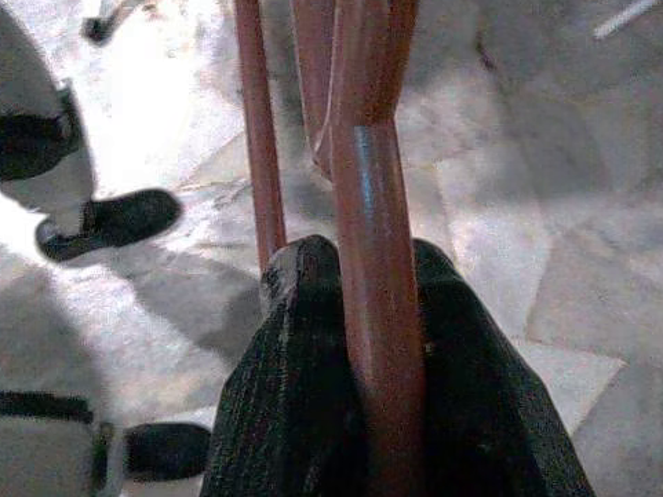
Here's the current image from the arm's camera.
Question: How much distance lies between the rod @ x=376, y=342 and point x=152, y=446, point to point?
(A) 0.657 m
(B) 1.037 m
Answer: (A) 0.657 m

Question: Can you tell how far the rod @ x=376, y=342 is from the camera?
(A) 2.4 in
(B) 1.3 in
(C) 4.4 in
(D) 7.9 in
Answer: (A) 2.4 in

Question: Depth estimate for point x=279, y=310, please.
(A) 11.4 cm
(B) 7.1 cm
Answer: (B) 7.1 cm

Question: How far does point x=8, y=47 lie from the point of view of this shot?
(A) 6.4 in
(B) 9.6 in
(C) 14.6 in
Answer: (C) 14.6 in

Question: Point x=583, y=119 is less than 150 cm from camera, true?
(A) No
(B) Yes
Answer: (B) Yes

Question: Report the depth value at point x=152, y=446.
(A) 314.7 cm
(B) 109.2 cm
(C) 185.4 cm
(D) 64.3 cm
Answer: (D) 64.3 cm

